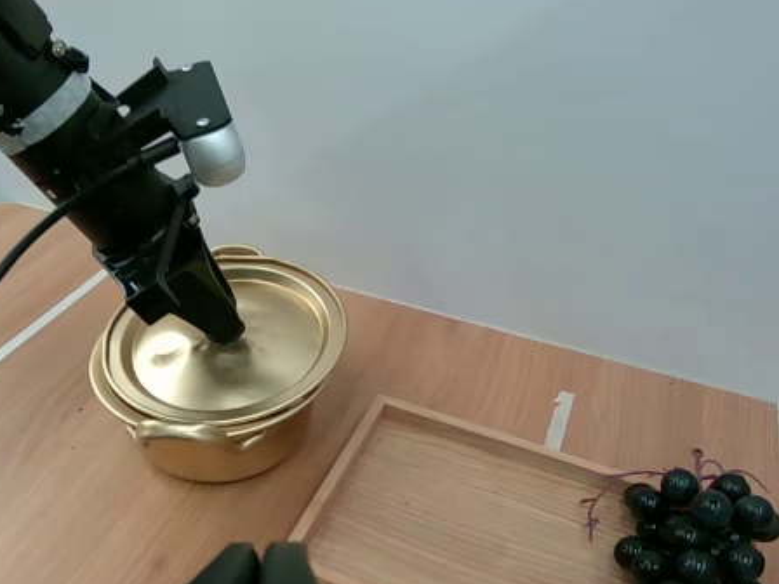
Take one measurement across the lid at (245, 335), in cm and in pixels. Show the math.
Real size ≈ 16.9 cm
Endpoints: (123, 401), (330, 290)
Size in the image = √((330 − 123)² + (401 − 290)²) = 235 px
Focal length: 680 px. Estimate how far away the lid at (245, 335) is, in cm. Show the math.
Depth = focal length × real size ÷ size in the image = 680 × 16.9 ÷ 235 = 48.9 cm
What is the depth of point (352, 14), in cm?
48.3
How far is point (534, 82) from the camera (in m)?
0.46
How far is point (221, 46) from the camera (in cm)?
53.8
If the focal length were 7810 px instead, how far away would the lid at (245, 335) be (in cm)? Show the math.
Depth = focal length × real size ÷ size in the image = 7810 × 16.9 ÷ 235 = 561.7 cm
